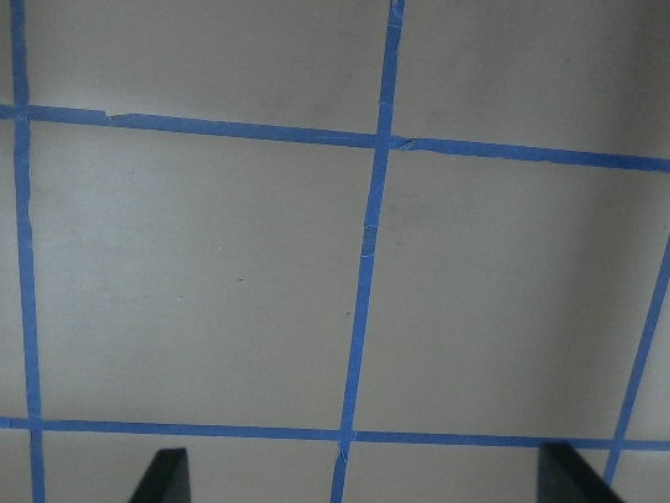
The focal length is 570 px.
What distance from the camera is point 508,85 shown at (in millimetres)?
408

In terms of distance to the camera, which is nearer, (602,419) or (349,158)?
(349,158)

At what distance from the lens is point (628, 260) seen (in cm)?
45.6

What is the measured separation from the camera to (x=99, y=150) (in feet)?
1.279

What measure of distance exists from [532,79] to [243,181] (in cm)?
21.6

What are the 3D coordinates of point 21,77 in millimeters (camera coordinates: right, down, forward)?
(-207, -115, 372)

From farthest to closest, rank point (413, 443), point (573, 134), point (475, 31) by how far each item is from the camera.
point (413, 443), point (573, 134), point (475, 31)

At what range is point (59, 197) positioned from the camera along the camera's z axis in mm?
396

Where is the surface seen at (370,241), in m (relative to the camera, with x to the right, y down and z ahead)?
(0.027, -0.007, 0.429)

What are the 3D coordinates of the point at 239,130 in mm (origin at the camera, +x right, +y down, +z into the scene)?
(-66, -84, 396)

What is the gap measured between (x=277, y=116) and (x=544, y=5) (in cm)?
19.8

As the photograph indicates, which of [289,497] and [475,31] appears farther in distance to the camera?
[289,497]

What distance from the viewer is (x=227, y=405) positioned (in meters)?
0.455

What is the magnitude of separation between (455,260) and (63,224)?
0.946 ft

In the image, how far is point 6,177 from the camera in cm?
38.8

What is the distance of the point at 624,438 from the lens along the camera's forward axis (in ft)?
1.652

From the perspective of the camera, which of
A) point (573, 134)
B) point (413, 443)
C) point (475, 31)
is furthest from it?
point (413, 443)

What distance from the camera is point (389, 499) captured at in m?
0.496

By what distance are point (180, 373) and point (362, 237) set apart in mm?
176

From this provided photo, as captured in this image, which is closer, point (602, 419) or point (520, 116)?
point (520, 116)

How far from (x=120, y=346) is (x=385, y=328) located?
0.669 feet

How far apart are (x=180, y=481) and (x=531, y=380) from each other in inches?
15.66

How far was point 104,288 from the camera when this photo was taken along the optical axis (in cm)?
41.8
